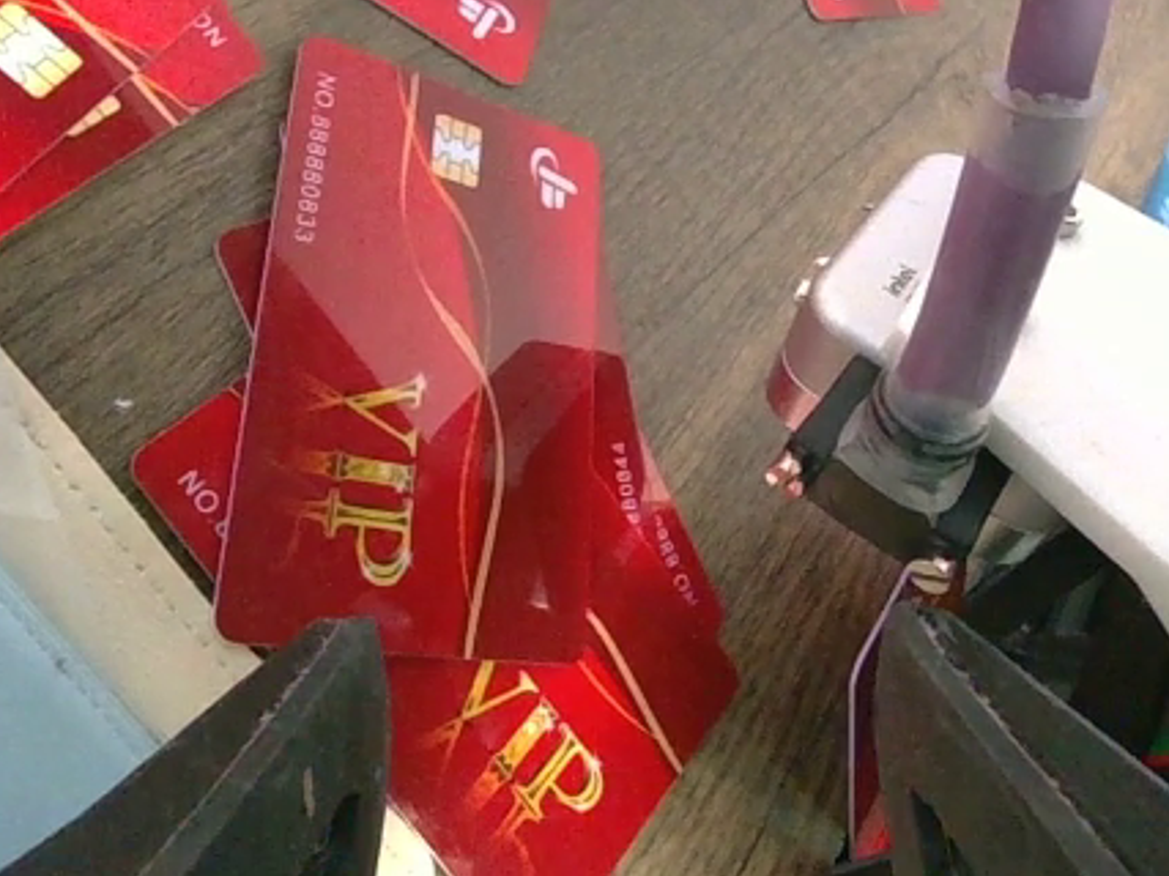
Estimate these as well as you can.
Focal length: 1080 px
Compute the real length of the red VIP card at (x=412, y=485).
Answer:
3.3 inches.
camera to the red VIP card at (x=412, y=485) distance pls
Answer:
5.8 inches.
